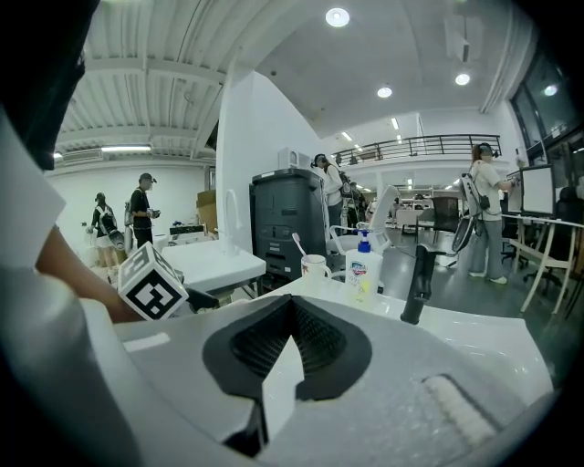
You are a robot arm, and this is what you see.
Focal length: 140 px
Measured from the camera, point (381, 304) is 29.2 centimetres away.
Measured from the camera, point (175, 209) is 317.0 centimetres away.
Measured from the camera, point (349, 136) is 511.0 centimetres away.
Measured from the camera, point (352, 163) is 531.3 centimetres away.
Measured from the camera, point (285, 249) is 105.0 centimetres away.
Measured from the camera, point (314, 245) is 105.9 centimetres away.
